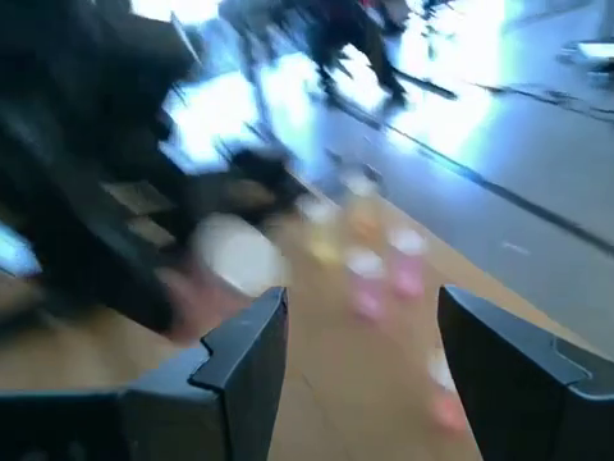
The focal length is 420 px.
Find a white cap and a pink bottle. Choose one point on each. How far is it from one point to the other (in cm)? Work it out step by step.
White cap: pixel (366, 266), depth ~ 32.2 cm
Pink bottle: pixel (408, 247), depth ~ 33.4 cm
Difference across the image ~ 3.8 cm
Depth difference = 33.4 - 32.2 = 1.2 cm
Distance = sqrt(difference across the image**2 + depth difference**2) = sqrt(3.8**2 + 1.2**2) = 4.0 cm
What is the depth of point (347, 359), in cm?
32.9
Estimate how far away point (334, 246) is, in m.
0.432
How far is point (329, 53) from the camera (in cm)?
295.2
